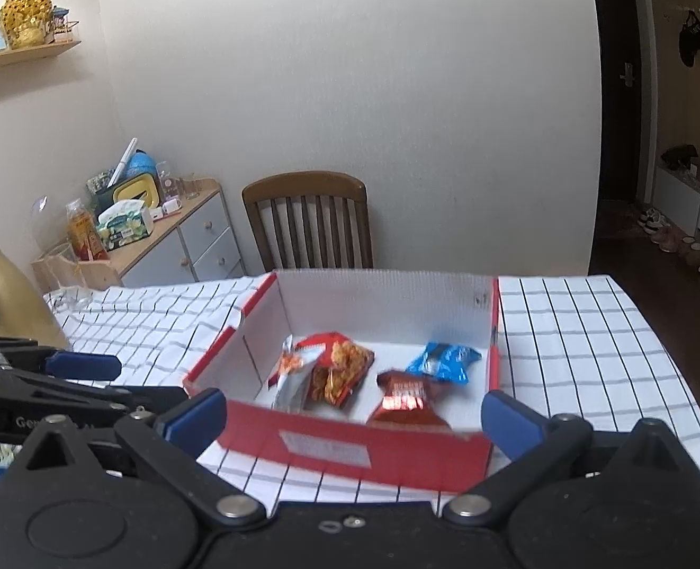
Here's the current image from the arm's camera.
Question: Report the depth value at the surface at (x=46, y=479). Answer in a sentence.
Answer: The surface at (x=46, y=479) lies at roughly 4.9 cm from the camera.

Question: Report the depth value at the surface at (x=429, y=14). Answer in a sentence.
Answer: The surface at (x=429, y=14) lies at roughly 91.3 cm from the camera.

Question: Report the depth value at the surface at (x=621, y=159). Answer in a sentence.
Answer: The surface at (x=621, y=159) lies at roughly 233.2 cm from the camera.

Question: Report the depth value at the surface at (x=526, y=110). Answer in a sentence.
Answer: The surface at (x=526, y=110) lies at roughly 102.0 cm from the camera.

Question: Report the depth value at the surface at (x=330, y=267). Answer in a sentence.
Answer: The surface at (x=330, y=267) lies at roughly 134.1 cm from the camera.

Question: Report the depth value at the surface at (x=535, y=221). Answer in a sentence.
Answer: The surface at (x=535, y=221) lies at roughly 120.6 cm from the camera.

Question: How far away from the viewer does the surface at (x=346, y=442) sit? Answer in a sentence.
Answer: The distance between the lens and the surface at (x=346, y=442) is 29.9 cm.

